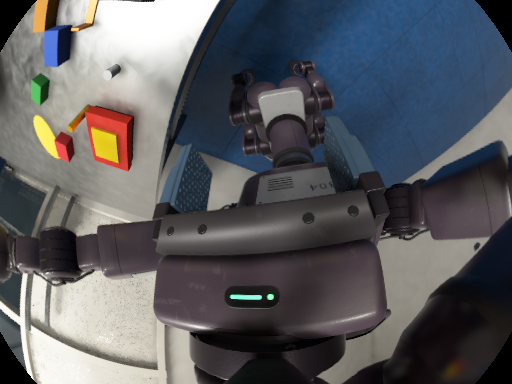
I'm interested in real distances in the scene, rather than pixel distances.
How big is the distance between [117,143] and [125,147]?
2.5 centimetres

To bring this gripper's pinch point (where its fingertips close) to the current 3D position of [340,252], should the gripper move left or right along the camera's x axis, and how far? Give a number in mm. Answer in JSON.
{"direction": "right", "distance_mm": 25}

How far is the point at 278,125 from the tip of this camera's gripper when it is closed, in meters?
0.628

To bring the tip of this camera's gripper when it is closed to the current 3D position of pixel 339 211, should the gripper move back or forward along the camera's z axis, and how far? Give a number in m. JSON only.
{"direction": "back", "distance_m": 0.067}

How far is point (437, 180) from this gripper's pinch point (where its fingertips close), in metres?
0.273

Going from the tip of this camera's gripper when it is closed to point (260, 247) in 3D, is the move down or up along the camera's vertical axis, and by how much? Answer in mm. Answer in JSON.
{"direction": "down", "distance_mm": 53}

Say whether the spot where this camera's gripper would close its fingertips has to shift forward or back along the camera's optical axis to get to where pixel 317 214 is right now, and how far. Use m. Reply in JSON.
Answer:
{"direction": "back", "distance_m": 0.065}

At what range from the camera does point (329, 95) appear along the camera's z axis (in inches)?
26.52

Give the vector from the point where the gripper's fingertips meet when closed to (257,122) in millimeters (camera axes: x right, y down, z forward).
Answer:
(3, -293, 653)

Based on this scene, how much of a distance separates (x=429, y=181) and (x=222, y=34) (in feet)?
4.081

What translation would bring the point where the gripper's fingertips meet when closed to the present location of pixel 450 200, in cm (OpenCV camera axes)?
(26.9, 4.5, 0.9)

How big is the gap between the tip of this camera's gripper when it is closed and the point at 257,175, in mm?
342

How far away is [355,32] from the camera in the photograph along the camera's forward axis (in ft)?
2.255

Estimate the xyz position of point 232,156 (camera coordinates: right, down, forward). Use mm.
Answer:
(-237, -358, 1738)

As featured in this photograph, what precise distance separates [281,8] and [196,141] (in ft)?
4.335

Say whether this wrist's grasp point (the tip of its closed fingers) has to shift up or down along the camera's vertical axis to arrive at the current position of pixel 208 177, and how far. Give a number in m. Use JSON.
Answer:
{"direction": "down", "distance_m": 0.021}

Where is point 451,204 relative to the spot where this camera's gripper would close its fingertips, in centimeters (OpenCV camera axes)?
(27.2, 5.1, 0.8)

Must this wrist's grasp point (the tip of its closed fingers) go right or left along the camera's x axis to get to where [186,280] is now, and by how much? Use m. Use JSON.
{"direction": "left", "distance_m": 0.031}

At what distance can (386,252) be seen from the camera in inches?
80.74

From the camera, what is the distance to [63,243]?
0.164 meters
